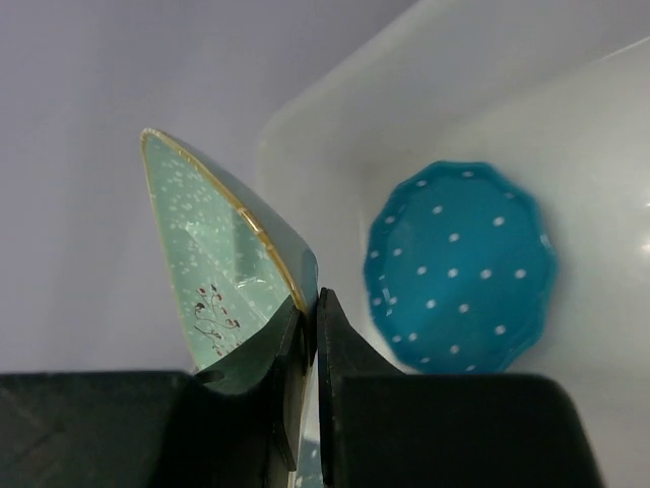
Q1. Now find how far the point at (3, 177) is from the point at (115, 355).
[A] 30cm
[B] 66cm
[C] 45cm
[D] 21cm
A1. [C]

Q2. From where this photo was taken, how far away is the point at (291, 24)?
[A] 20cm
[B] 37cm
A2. [B]

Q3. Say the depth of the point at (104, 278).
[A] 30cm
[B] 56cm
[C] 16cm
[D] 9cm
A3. [B]

